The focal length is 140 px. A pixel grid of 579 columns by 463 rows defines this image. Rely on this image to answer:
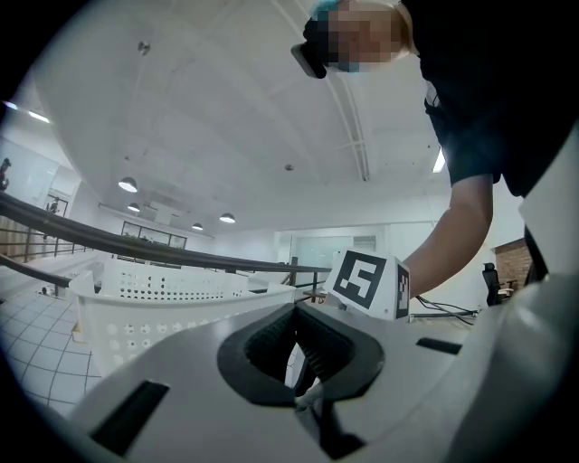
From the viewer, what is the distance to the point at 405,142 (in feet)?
6.810

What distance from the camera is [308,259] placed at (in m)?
5.762

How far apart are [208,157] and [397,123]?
4.676 meters

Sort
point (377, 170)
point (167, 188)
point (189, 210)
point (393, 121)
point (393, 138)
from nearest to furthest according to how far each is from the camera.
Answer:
point (393, 121)
point (393, 138)
point (377, 170)
point (167, 188)
point (189, 210)

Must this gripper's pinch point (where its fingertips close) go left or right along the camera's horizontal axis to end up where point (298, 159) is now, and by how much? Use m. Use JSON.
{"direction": "right", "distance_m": 0.229}

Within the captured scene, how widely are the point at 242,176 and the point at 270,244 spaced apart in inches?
103.66

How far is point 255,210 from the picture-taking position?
5312mm

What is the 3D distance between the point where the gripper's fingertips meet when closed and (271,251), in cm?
506.0

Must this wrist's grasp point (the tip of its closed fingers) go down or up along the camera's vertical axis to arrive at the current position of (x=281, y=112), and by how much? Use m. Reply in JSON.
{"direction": "up", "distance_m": 2.372}

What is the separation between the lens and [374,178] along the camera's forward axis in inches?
132.69

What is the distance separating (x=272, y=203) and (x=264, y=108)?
10.462ft

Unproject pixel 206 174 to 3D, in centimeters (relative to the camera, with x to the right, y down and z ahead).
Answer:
(-284.3, -195.8, 403.9)

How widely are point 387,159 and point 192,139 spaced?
4967 mm

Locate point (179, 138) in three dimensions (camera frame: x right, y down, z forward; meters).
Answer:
(-2.886, -2.447, 2.561)

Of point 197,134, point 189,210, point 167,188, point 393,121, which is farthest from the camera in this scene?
point 189,210

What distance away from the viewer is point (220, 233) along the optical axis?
6284mm

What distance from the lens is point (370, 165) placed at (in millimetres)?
2928

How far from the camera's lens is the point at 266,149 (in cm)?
312.6

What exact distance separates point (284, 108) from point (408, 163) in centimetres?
317.6

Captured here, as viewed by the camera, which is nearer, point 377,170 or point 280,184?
point 377,170

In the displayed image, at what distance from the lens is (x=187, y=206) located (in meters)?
5.717

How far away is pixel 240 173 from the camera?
4031mm

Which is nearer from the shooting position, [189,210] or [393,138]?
[393,138]

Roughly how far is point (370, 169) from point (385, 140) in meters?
0.896

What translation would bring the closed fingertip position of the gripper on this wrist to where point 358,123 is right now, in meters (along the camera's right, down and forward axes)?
(1.221, -2.010, 1.803)

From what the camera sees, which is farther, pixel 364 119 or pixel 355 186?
pixel 355 186

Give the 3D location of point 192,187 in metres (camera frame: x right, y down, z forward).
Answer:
(-3.891, -1.779, 4.616)
